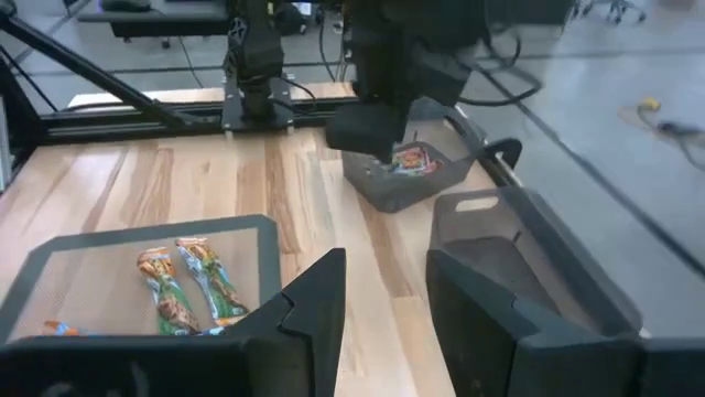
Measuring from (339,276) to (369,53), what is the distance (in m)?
0.27

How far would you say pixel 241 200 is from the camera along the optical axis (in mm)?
517

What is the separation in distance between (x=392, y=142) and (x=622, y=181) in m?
2.27

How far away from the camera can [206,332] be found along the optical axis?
1.161 ft

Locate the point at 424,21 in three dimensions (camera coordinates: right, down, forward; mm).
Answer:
(49, -125, 249)

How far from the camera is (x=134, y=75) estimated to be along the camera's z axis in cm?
257.4

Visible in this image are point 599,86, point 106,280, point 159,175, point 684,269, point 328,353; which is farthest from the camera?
point 599,86

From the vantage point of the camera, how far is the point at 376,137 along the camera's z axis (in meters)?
0.30

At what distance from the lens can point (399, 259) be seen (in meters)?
0.45

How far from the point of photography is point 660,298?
1.44m

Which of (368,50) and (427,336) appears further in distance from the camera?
(427,336)

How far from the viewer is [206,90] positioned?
742mm

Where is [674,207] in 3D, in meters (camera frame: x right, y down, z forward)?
(1.685, 0.033, 1.861)

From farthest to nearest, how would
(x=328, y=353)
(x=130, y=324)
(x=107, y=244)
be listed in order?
1. (x=107, y=244)
2. (x=130, y=324)
3. (x=328, y=353)

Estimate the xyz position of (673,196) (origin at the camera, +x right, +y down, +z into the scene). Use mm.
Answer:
(1742, -25, 1931)

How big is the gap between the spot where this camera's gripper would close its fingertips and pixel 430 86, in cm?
25.1

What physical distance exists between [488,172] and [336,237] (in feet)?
0.94

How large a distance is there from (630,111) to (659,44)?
1.95m

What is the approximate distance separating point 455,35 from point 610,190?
7.089 feet

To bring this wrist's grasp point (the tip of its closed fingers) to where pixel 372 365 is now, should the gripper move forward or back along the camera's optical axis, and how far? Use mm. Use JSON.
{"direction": "forward", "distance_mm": 246}

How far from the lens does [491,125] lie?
2.38 m

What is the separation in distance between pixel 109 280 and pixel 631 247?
1994mm

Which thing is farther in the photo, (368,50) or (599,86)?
(599,86)

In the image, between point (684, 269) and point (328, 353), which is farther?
point (684, 269)

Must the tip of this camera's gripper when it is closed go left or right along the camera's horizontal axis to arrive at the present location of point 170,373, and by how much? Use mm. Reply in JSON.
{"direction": "left", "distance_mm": 29}

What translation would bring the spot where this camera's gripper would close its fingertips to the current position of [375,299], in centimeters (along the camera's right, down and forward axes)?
(1.4, 9.4, 30.2)

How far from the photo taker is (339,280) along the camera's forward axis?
0.281 ft
